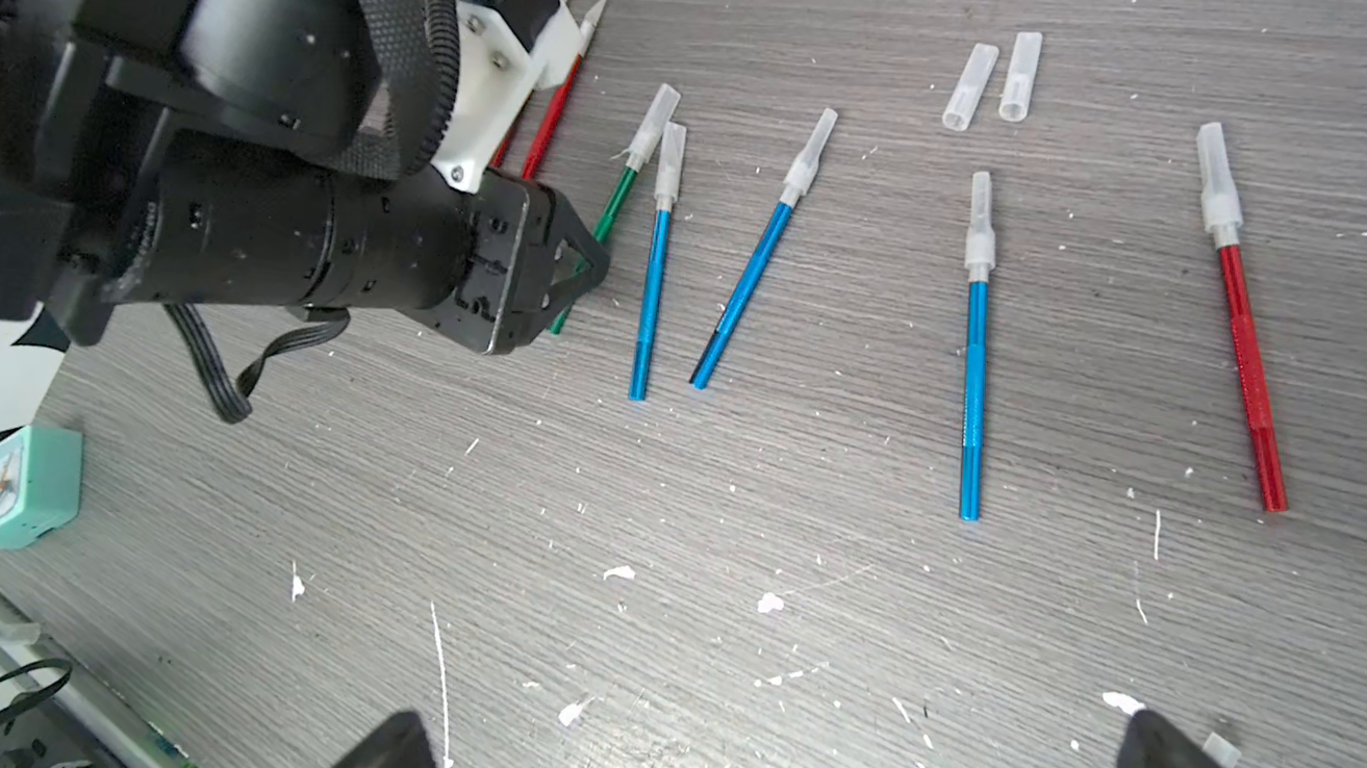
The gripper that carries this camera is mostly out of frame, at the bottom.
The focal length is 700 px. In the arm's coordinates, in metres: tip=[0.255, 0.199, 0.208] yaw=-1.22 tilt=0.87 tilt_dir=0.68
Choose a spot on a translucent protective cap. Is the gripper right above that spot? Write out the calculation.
Translucent protective cap: pixel (672, 133)
Where the gripper would land: (975, 663)
Error right in the image ≈ -0.140 m
Error up in the image ≈ 0.247 m
Image right, in the arm's axes = (cos(yaw), sin(yaw)) = (cos(-1.22), sin(-1.22)) = (0.344, -0.939)
Image up, in the arm's axes = (-sin(yaw), cos(yaw)) = (0.939, 0.344)
Move = error right * image right + error up * image up = -0.140 * (0.344, -0.939) + 0.247 * (0.939, 0.344) = (0.184, 0.216) m
Target = tip + move = (0.255, 0.199) + (0.184, 0.216) = (0.439, 0.415) m
Distance to move = sqrt(0.184^2 + 0.216^2) = 0.284 m
Lined up (within 0.02 m)? 0.284 >= 0.02, so no
